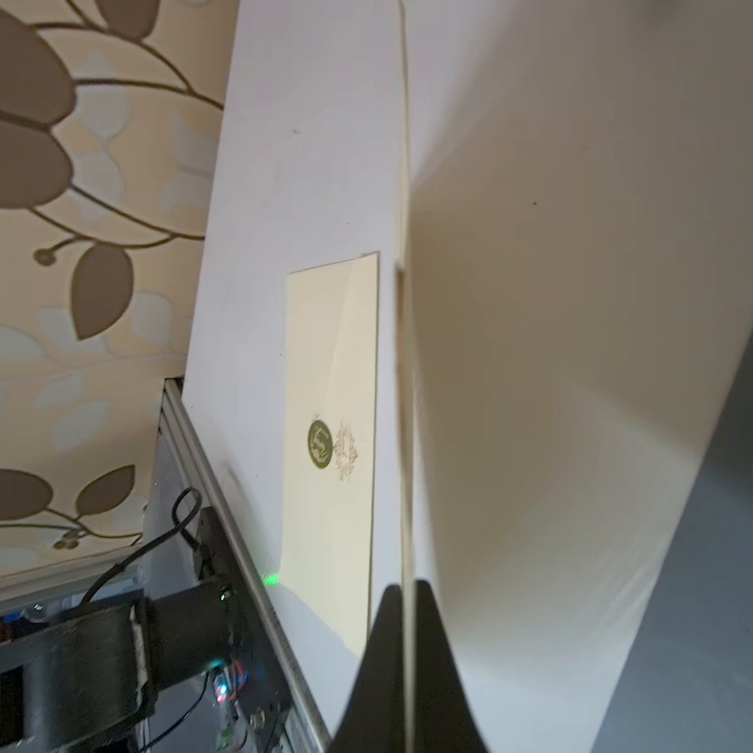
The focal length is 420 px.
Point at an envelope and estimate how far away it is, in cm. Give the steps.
Position in the image: (328, 293)
Endpoints: (324, 621), (333, 264)
Size in the image = sqrt((333 - 324)**2 + (621 - 264)**2) = 357 px
Real size ~ 22.2 cm
Depth = focal length * real size / size in the image = 420 * 22.2 / 357 = 26.1 cm
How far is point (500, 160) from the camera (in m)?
0.178
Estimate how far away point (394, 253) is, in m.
0.229
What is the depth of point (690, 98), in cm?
12.8
